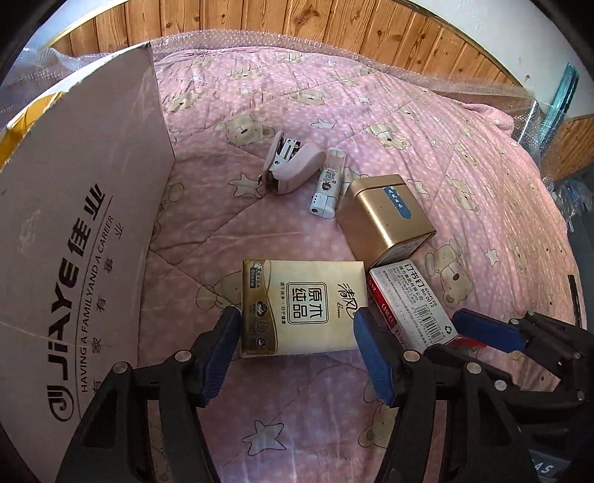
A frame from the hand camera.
further back: pixel column 108, row 225 or pixel column 364, row 62:
pixel column 364, row 62
pixel column 291, row 281 ↔ pixel column 364, row 62 distance:
57.1 centimeters
point-to-point distance pixel column 108, row 225–pixel column 235, row 315:
8.3 centimeters
range pixel column 123, row 208 to pixel column 321, row 334:
13.3 centimeters
farther from camera (pixel column 201, row 126 vs pixel column 235, row 315):
pixel column 201, row 126
